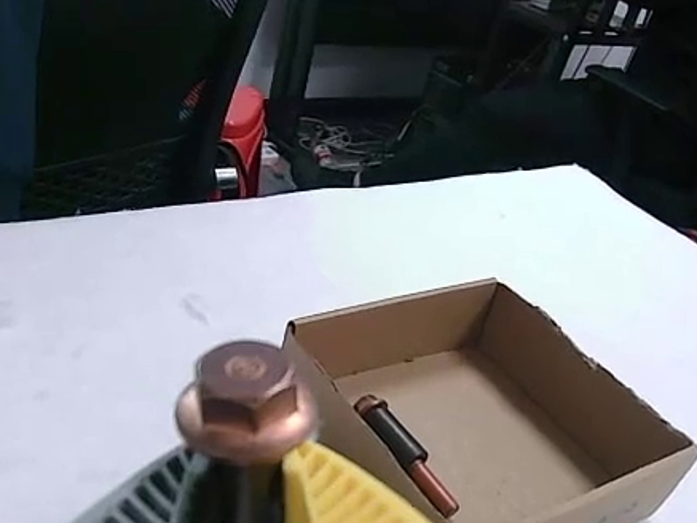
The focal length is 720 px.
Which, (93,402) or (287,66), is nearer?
(93,402)

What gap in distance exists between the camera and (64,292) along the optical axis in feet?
1.651

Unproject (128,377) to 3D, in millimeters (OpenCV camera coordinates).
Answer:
(-138, 73, 440)

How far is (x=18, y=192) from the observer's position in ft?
2.170

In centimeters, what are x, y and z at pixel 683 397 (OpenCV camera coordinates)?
(25.8, 10.6, 57.8)

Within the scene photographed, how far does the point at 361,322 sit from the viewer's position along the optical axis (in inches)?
18.73

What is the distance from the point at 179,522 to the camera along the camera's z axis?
10.5 centimetres

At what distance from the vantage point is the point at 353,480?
0.119 metres

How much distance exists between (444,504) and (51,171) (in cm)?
62.6

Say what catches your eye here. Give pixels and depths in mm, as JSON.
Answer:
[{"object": "copper bolt", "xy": [244, 404], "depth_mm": 116}, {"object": "box", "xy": [399, 321], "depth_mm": 494}]

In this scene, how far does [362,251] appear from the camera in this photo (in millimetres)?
629

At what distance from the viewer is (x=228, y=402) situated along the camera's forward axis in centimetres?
11.6

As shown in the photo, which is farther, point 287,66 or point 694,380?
point 287,66

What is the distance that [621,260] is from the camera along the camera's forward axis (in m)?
0.740

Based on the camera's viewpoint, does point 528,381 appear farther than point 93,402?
Yes

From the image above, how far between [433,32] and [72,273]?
7.493 feet

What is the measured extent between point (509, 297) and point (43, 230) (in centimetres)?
36.5

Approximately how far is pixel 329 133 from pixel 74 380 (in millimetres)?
2150
